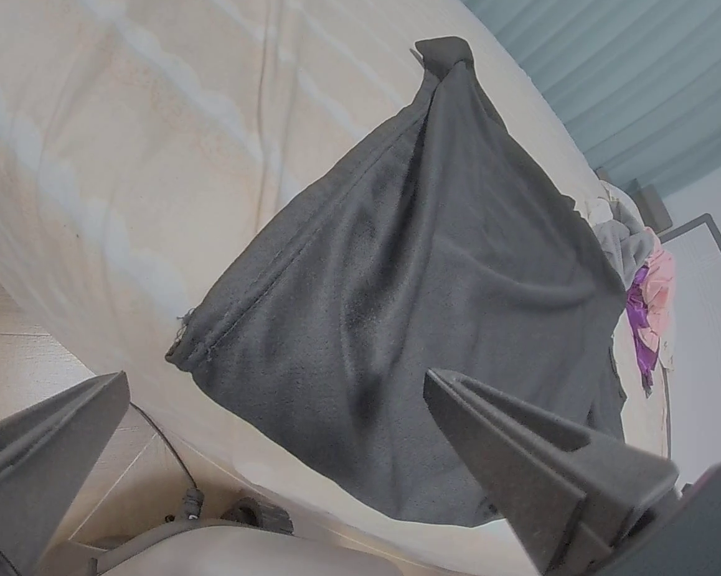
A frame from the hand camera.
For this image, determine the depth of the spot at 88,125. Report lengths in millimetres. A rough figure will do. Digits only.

81

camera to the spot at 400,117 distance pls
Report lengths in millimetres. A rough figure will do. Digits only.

211

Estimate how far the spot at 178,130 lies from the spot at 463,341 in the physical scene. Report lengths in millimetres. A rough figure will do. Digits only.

173

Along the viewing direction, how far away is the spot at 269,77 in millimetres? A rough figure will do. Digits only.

141

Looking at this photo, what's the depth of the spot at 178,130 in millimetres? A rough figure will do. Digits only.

104

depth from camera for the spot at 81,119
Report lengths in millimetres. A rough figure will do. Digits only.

79

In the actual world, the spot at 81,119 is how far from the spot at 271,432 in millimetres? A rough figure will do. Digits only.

139

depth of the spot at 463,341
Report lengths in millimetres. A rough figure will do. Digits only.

179

